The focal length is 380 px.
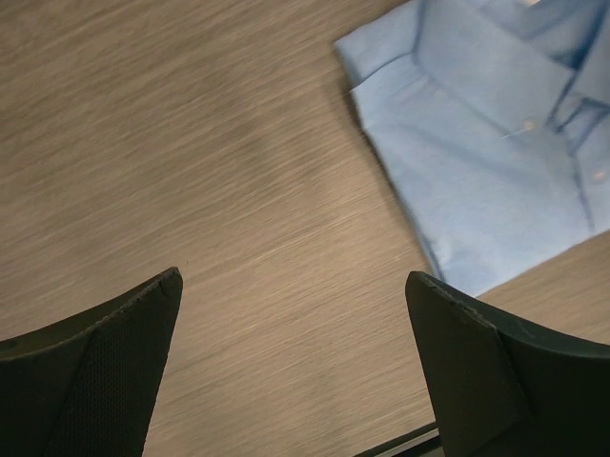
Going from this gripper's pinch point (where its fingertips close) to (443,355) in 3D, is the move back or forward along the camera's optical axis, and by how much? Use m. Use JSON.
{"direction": "back", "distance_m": 0.036}

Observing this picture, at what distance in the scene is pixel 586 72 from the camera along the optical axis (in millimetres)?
246

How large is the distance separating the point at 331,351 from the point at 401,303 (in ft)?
0.246

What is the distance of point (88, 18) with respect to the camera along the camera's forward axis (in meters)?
0.246

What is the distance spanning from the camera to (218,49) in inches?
10.17

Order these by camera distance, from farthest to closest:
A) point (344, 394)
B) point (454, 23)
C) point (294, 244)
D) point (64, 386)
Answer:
point (344, 394) → point (294, 244) → point (454, 23) → point (64, 386)

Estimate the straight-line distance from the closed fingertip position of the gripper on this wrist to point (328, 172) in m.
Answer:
0.153

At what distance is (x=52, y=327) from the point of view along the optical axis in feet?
0.290

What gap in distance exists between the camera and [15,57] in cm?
24.9

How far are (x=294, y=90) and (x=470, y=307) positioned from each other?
21.4 cm

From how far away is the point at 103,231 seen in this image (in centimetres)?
28.4

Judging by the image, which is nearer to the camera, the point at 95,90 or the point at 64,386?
the point at 64,386

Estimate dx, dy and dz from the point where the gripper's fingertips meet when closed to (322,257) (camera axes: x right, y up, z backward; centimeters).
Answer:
(1.7, -0.4, -15.6)

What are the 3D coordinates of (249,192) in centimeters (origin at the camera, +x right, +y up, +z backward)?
(-4.3, 2.9, -28.6)

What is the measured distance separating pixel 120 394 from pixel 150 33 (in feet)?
0.793

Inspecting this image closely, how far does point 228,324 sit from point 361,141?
184mm

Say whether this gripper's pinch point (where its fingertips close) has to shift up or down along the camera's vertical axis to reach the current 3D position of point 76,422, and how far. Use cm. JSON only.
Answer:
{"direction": "down", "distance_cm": 2.2}

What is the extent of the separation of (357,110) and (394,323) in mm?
181

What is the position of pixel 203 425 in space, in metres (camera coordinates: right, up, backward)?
(-0.093, -0.177, -0.338)

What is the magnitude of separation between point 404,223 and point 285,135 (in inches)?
4.62

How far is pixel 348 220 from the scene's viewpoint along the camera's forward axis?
29.8 centimetres

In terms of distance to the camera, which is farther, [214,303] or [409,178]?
[214,303]

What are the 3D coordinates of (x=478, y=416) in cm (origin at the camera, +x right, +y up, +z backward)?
(4.3, -4.6, -9.2)

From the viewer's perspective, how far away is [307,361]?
1.080 ft

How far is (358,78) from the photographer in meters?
0.259

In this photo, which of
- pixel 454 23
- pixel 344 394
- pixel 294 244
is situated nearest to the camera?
pixel 454 23

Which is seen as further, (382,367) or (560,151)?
(382,367)
